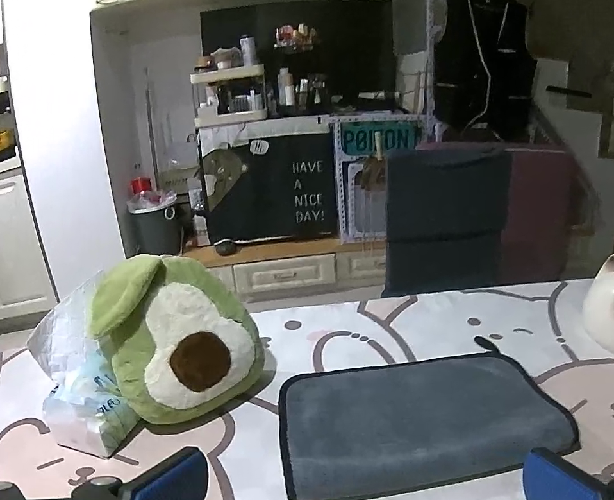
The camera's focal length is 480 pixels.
Query: For this photo, is pixel (466, 171) or the green avocado plush near (175, 341) closer to the camera?
(A) pixel (466, 171)
(B) the green avocado plush near (175, 341)
Result: (B) the green avocado plush near (175, 341)
Query: I'd like to know how much farther pixel (502, 138) is than the plastic bag near (79, 386) from where the camera is.
(A) 52.6 centimetres
(B) 161.8 centimetres
(C) 92.3 centimetres
(D) 283.6 centimetres
Result: (B) 161.8 centimetres
Query: what depth is the grey towel near (418, 421) at
(A) 24.3 centimetres
(B) 46.8 centimetres
Result: (B) 46.8 centimetres
